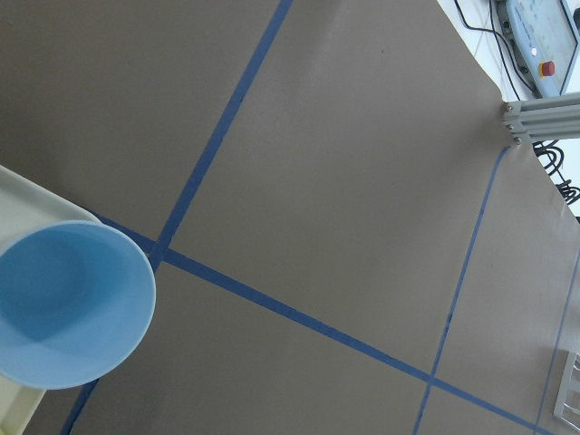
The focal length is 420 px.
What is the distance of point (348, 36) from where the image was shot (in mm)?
404

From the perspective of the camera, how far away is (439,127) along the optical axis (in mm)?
509

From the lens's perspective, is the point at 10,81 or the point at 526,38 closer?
the point at 10,81

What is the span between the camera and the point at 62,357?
21.2cm

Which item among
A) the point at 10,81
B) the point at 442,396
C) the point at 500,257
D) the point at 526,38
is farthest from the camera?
the point at 526,38

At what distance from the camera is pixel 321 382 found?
0.410 meters

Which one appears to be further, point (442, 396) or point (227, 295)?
point (442, 396)

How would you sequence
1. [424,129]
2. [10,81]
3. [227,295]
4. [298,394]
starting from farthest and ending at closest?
1. [424,129]
2. [298,394]
3. [227,295]
4. [10,81]

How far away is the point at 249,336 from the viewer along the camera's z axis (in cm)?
35.4

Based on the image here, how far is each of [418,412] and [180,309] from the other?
14.11 inches

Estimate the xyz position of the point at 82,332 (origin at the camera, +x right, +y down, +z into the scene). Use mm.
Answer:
(-114, 62, 232)

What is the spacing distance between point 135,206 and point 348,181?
8.25 inches

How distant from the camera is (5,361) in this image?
0.187m

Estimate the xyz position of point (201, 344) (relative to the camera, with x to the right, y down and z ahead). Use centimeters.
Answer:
(-6.9, 9.7, 32.7)

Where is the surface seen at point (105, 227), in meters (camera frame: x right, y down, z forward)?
(-0.086, 0.003, 0.197)

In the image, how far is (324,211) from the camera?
1.313 ft

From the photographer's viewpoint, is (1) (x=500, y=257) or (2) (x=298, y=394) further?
(1) (x=500, y=257)

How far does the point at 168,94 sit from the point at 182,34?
45mm

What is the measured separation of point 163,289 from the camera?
1.001ft

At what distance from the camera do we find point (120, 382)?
290 millimetres

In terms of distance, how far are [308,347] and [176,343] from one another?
135 mm

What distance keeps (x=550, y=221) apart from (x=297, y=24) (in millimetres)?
612

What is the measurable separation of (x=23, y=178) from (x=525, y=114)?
593mm
